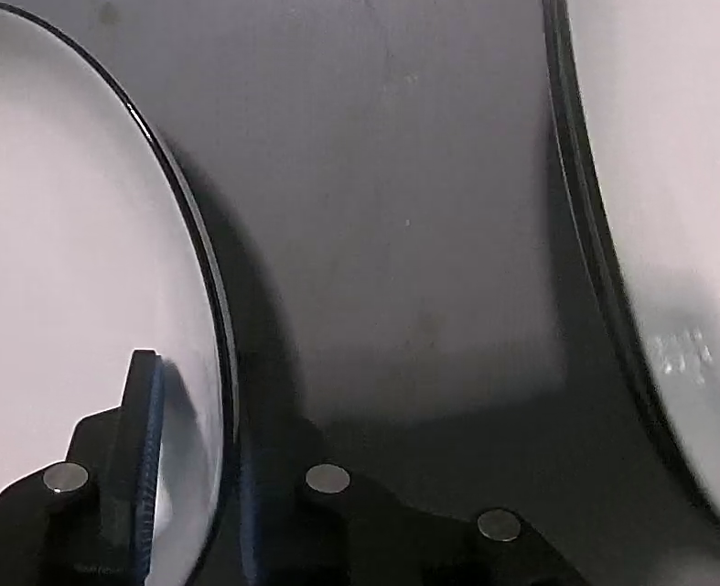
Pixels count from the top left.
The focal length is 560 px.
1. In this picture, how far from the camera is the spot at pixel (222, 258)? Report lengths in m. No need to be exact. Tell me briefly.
About 0.12m from the camera.
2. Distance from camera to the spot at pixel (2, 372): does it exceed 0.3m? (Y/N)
N.
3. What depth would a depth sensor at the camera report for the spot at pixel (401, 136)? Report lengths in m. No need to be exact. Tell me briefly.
The spot at pixel (401, 136) sits about 0.11m away.
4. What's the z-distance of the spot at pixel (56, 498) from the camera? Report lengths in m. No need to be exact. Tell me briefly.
Maybe 0.07m.
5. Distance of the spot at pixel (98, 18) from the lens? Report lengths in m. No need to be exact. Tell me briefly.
Looks like 0.12m.
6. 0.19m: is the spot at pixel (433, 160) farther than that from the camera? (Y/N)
N.
